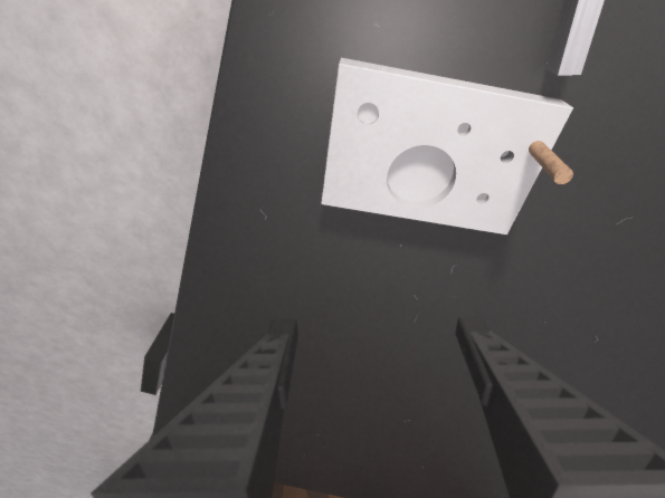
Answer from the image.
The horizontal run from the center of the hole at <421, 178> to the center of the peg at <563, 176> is 7.7 cm.
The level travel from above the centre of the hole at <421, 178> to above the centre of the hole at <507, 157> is 5.8 cm.
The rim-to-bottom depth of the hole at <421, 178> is 1.0 cm.
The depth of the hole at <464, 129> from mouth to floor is 0.5 cm.
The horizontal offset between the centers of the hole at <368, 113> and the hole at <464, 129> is 6.3 cm.
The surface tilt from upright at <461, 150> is 90 deg.
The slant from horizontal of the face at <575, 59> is 0 deg.
